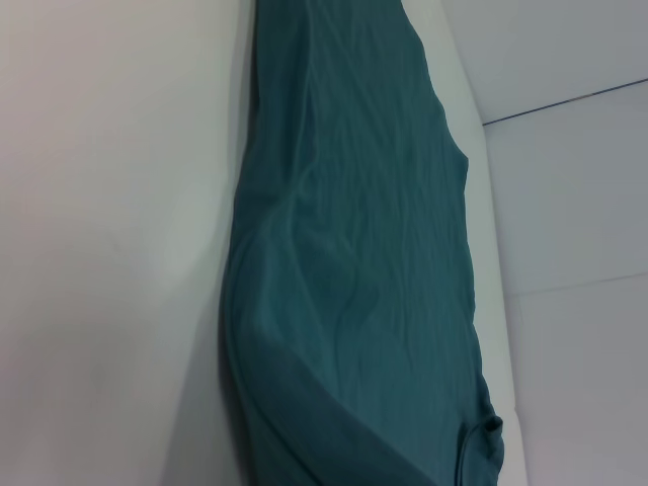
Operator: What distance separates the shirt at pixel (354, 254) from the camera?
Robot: 0.390m
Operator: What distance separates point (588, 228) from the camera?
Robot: 1.022m
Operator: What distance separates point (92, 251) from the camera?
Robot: 0.186m
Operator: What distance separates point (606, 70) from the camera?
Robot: 1.099m
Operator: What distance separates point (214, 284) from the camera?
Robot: 0.241m
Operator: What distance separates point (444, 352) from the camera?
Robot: 0.555m
